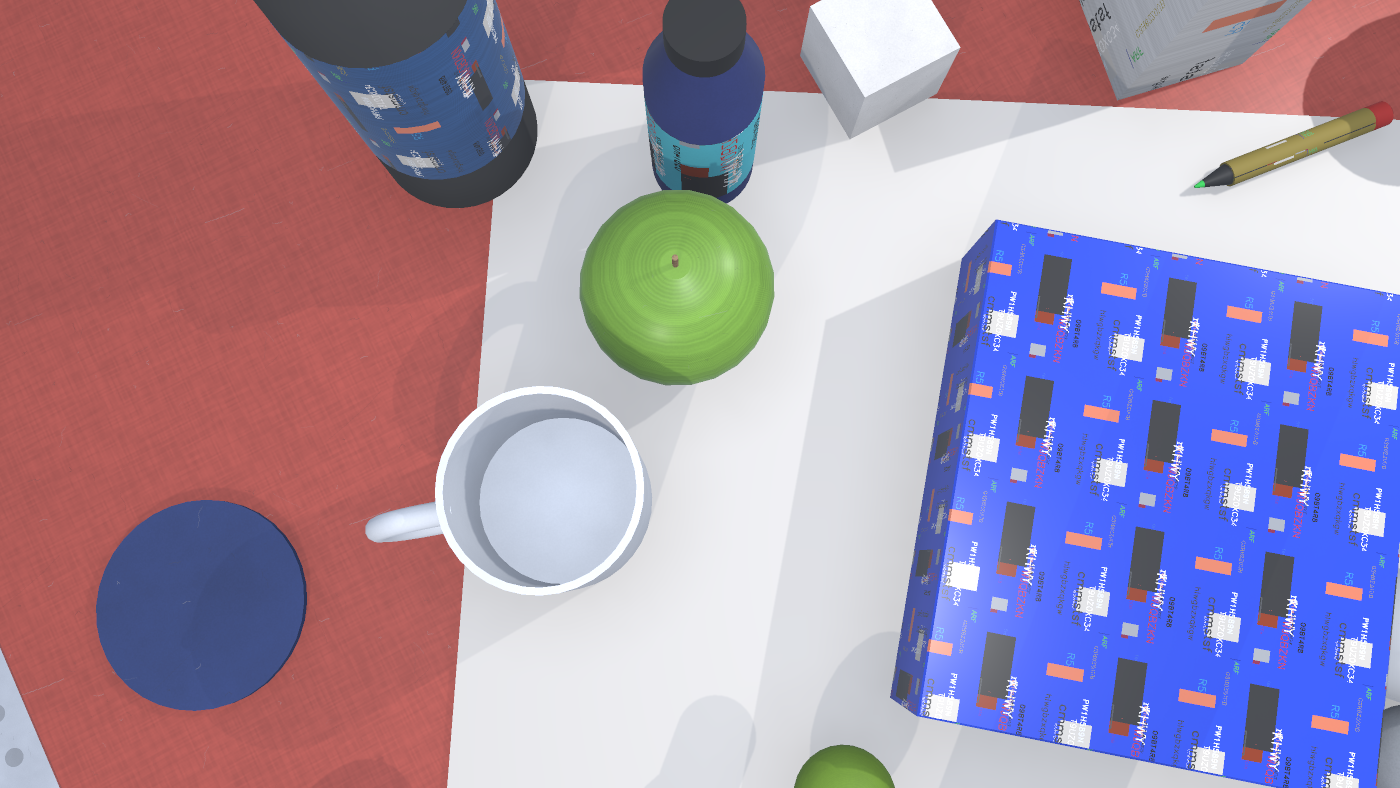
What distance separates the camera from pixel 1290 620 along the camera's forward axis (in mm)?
436

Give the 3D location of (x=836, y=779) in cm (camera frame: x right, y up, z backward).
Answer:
(5.5, -15.6, -44.8)

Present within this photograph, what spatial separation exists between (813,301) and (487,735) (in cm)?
24.5

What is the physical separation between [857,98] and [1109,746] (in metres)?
0.289

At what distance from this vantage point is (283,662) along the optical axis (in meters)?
0.492

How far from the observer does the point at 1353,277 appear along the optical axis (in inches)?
20.49

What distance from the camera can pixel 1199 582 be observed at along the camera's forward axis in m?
0.438

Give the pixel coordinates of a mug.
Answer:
(534, 494)

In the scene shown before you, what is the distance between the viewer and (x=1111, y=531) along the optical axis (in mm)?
441

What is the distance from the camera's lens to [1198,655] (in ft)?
1.422

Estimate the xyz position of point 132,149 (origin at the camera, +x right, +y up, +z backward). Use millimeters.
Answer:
(-272, 117, -531)

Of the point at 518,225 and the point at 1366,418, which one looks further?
the point at 518,225

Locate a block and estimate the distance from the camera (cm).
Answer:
(876,57), 48.5 cm

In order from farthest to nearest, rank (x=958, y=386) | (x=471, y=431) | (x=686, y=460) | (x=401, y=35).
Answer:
(x=686, y=460)
(x=958, y=386)
(x=471, y=431)
(x=401, y=35)

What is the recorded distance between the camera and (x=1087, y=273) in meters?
0.457

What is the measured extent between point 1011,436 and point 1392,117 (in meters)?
0.260

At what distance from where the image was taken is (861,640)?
49.5 centimetres

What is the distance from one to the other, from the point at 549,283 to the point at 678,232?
98 mm

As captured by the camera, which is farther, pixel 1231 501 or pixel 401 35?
pixel 1231 501
